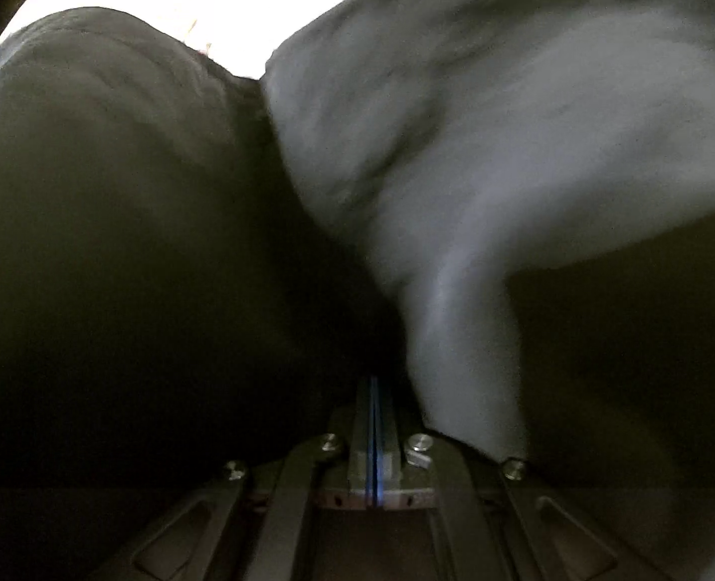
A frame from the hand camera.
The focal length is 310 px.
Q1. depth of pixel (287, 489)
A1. roughly 63 millimeters

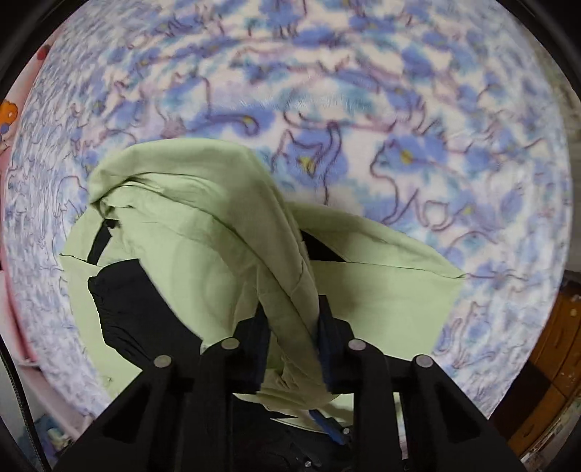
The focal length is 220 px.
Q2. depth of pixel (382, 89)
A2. roughly 163 millimeters

